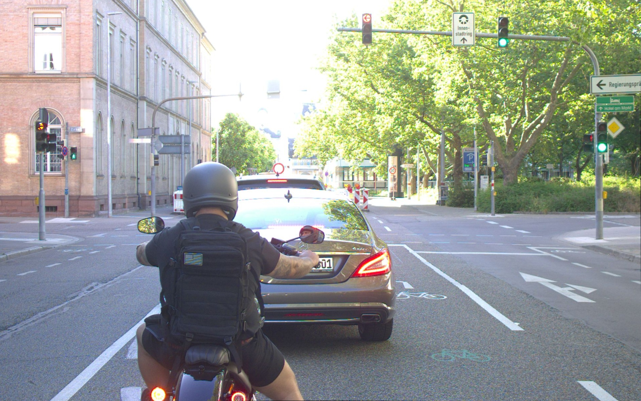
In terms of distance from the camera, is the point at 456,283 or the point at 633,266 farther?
the point at 633,266

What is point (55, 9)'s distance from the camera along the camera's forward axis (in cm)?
4831

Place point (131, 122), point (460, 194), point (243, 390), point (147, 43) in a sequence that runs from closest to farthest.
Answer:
point (243, 390), point (131, 122), point (147, 43), point (460, 194)

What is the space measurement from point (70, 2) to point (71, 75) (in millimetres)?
3083

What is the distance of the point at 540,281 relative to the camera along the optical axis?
17.9 metres

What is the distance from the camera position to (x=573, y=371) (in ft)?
30.5

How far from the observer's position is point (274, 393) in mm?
5329

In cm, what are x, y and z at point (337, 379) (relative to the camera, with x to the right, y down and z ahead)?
(15, 141, 889)

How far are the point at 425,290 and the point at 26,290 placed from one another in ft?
18.7

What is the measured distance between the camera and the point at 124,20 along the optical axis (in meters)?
53.6

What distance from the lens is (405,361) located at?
9744mm

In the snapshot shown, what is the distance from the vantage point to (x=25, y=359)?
996cm

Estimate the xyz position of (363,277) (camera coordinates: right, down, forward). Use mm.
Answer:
(374, 665, 9409)

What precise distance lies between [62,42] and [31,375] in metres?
41.0

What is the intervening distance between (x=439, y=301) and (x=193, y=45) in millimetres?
67019

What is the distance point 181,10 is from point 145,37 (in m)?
14.2

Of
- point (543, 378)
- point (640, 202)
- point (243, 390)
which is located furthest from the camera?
point (640, 202)

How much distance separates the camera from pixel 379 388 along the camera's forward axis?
8479mm

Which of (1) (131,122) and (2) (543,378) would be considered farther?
(1) (131,122)

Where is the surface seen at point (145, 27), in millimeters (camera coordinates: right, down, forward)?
(-9021, -8760, 59726)

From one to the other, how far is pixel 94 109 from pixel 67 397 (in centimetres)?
4114

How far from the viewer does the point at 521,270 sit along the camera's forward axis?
19967 millimetres

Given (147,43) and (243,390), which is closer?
(243,390)
